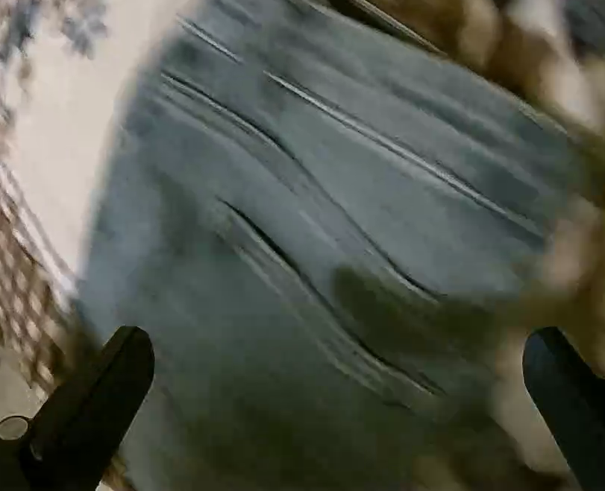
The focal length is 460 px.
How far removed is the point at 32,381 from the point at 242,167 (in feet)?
1.233

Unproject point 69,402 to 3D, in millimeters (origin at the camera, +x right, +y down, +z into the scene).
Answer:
(-47, 32, 80)

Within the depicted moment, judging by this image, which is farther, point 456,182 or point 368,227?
point 368,227

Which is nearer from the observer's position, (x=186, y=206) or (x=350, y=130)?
(x=350, y=130)

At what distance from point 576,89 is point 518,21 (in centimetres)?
4.5

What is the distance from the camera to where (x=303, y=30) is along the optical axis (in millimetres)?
234

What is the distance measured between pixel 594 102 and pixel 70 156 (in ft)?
1.262

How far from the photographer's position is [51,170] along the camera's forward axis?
1.232 ft

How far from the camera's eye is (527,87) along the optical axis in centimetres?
18.9

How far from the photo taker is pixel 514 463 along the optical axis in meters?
0.201

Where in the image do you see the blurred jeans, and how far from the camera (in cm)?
[309,171], 24.0 cm

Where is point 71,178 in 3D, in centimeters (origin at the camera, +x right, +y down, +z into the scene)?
(-19.9, -5.3, 35.6)

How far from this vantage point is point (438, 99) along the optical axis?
19.9cm

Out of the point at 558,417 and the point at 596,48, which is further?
the point at 596,48

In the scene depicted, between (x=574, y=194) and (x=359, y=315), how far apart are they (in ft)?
0.402

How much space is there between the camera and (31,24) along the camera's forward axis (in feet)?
1.344

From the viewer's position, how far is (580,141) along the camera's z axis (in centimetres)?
17.6

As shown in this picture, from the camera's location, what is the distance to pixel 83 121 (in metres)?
0.346
